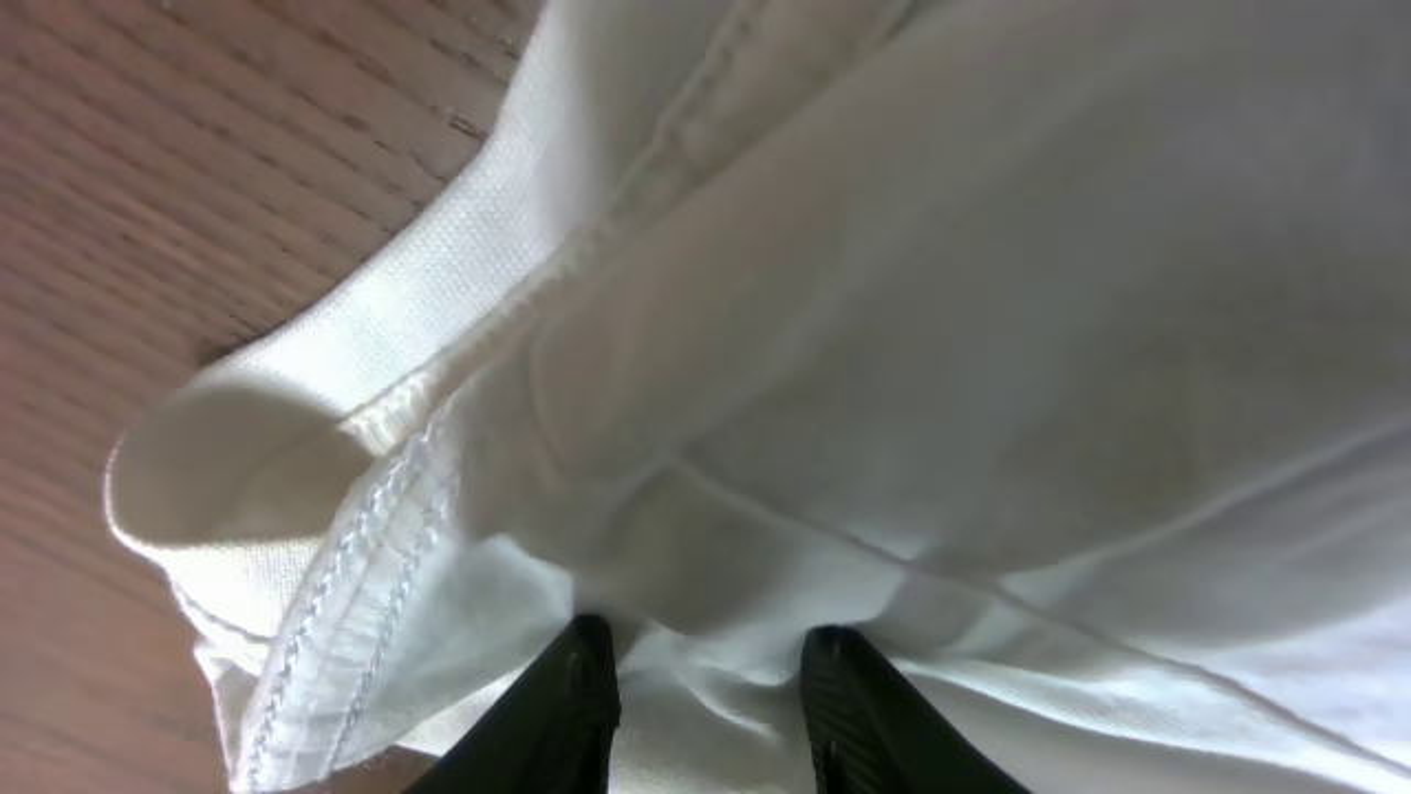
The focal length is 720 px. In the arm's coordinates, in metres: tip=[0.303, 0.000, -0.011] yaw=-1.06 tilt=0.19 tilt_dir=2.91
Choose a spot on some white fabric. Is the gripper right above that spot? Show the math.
White fabric: pixel (933, 373)
Spot straight below the gripper: (705, 651)
Gap right in the picture ≈ 0.023 m
Gap up in the picture ≈ 0.045 m
Picture right, in the arm's axes = (cos(yaw), sin(yaw)) = (cos(-1.06), sin(-1.06)) = (0.489, -0.872)
Picture up, in the arm's axes = (-sin(yaw), cos(yaw)) = (0.872, 0.489)
Move = gap right * picture right + gap up * picture up = 0.023 * (0.489, -0.872) + 0.045 * (0.872, 0.489) = (0.050, 0.002) m
New position = tip + move = (0.303, 0.000) + (0.050, 0.002) = (0.353, 0.002) m
Distance to move = sqrt(0.050^2 + 0.002^2) = 0.050 m
Lined up (within 0.02 m)? 0.050 >= 0.02, so no
